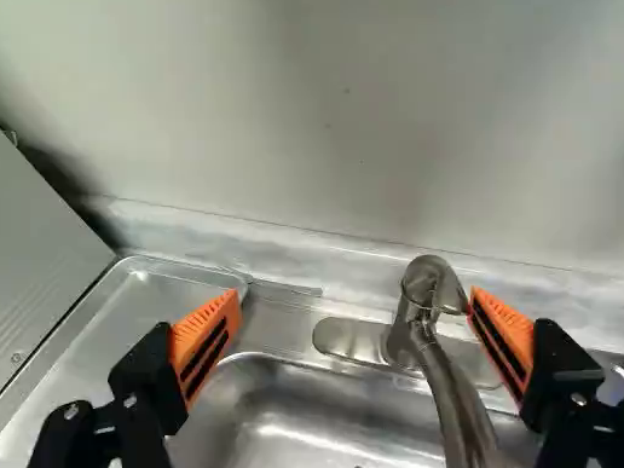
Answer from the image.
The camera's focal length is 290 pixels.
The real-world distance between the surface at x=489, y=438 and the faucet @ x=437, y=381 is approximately 4.7 cm.
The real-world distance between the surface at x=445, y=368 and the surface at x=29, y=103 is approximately 56.8 cm.
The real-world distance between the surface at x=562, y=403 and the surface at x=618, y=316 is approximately 39.4 cm.
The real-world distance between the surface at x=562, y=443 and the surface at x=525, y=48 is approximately 25.1 cm.
